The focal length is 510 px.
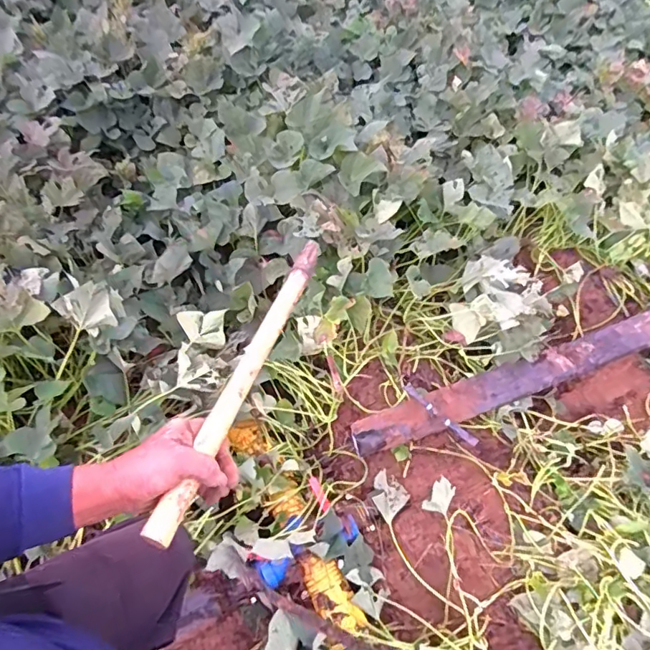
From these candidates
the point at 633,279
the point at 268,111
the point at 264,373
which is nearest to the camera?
the point at 264,373

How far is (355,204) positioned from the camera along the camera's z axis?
1.50 meters

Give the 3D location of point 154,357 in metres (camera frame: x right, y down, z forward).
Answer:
(-0.463, 0.087, 1.391)

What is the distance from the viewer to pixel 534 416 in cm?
159.5

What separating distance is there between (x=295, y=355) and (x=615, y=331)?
1026mm

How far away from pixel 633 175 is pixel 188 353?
5.060ft

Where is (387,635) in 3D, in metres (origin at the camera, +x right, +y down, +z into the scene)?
(0.152, 0.762, 1.284)

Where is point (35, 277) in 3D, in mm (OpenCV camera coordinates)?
(-713, -116, 1252)

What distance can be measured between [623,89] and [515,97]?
645mm

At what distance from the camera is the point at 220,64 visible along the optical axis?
1738 millimetres

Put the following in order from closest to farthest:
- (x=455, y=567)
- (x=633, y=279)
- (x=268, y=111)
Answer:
(x=455, y=567) → (x=268, y=111) → (x=633, y=279)

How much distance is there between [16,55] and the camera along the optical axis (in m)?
1.50

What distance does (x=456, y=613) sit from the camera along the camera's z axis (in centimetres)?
131.6

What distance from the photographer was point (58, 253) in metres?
1.30

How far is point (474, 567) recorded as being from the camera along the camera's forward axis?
52.18 inches

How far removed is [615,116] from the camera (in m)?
1.97

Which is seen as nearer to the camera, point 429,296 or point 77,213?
point 77,213

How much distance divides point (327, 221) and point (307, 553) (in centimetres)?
86.9

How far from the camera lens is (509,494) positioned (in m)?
1.38

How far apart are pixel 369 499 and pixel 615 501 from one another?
65.5 cm

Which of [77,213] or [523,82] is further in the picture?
[523,82]

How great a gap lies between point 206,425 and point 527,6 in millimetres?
2501

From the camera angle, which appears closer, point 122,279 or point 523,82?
point 122,279
